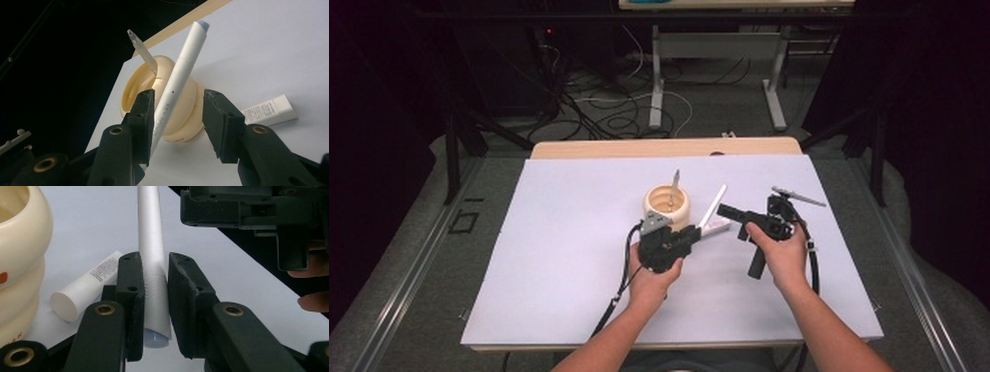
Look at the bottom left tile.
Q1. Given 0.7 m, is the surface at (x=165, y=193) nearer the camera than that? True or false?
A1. True

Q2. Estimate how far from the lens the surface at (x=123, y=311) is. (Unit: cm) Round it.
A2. 7 cm

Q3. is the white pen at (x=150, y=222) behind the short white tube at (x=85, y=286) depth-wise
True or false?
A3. False

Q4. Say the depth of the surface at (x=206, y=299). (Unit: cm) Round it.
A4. 8 cm

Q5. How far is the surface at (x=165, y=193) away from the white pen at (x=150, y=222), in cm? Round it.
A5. 38 cm

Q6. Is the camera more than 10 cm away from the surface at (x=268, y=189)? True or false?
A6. True

